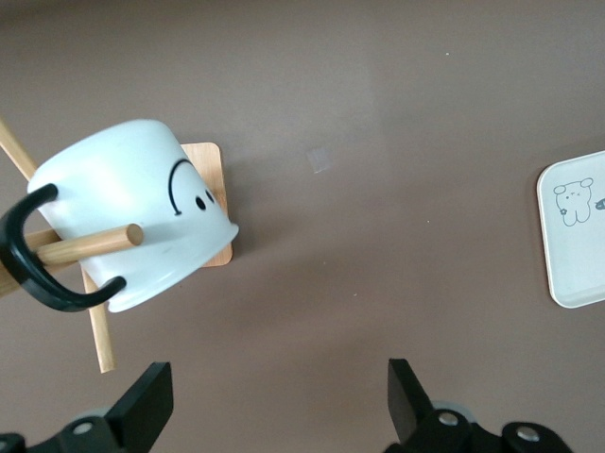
(1) Depth of the black handle at column 25, row 268 from the viewer?
[A] 30.5 cm
[B] 16.2 cm
[C] 8.6 cm
[D] 4.6 cm
Solution: B
(2) Across and up/down, how far is the cup at column 129, row 174 from where the TCP is pointing?
[A] 8.4 cm to the right; 8.9 cm down
[B] 8.4 cm to the left; 8.9 cm up
[C] 8.4 cm to the left; 8.9 cm down
[D] 8.4 cm to the right; 8.9 cm up
Solution: B
(3) Is the black handle at column 25, row 268 on the left or right of the gripper as seen in the photo?
[A] left
[B] right
Solution: A
(4) how far ahead of the gripper tips is the cup at column 129, row 174 along its axis
[A] 6.9 cm
[B] 3.8 cm
Solution: B
